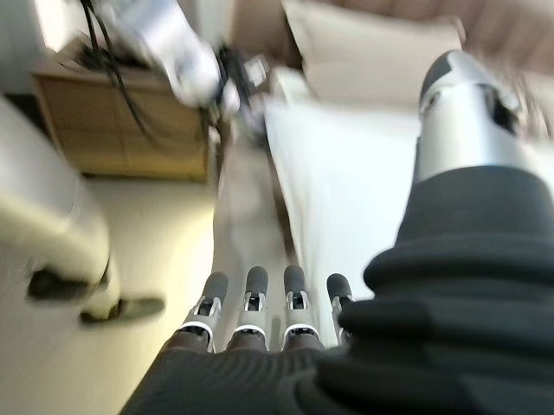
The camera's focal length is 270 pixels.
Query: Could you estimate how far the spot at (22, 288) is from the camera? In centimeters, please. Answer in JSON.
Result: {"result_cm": 66.3}
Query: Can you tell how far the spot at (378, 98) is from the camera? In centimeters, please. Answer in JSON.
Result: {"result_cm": 88.8}
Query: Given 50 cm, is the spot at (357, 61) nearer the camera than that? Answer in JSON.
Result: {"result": false}
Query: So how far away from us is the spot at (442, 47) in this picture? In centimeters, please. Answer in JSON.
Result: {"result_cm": 93.2}
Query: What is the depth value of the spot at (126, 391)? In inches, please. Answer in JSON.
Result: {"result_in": 21.9}
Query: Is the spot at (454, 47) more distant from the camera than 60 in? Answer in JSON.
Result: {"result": false}
